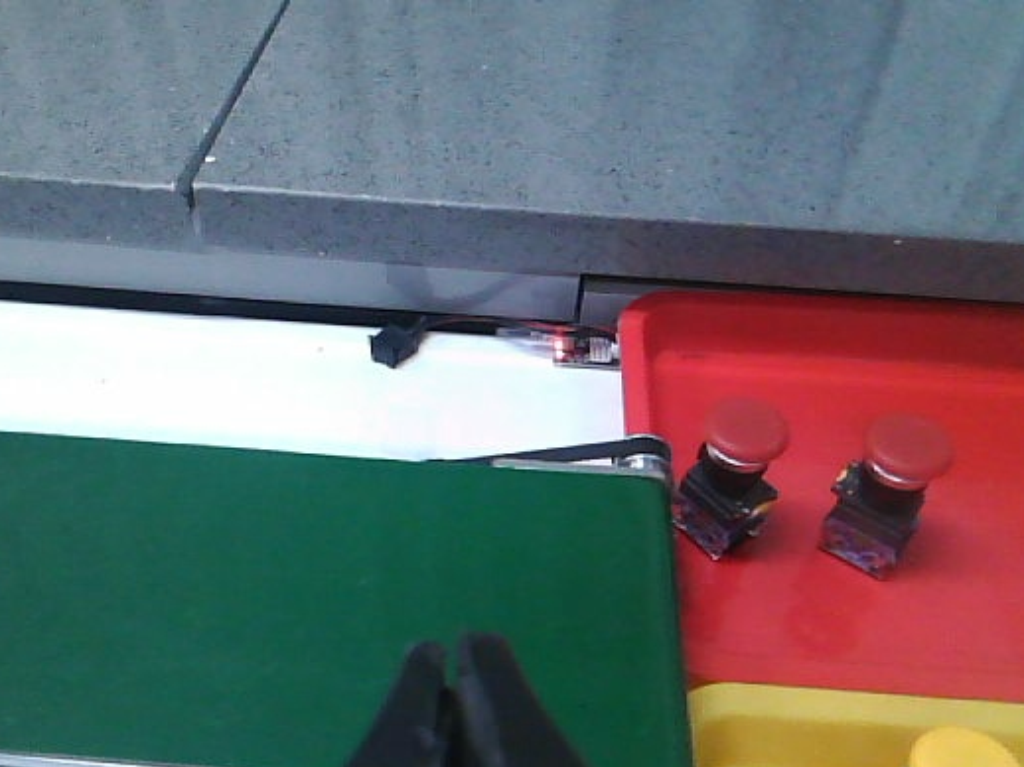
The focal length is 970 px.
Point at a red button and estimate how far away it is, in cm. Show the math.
Position in the image: (910, 452)
Endpoints: (867, 451), (951, 451)
Span in the image = 951 - 867 = 84 px
Real span ~ 3.5 cm
Depth = focal length * real span / span in the image = 970 * 3.5 / 84 = 40.4 cm
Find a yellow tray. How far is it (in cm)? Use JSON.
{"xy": [792, 760], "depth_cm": 40.1}
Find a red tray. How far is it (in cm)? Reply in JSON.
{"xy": [979, 610], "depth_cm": 46.0}
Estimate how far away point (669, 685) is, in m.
0.356
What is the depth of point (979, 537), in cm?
49.0
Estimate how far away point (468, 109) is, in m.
0.595
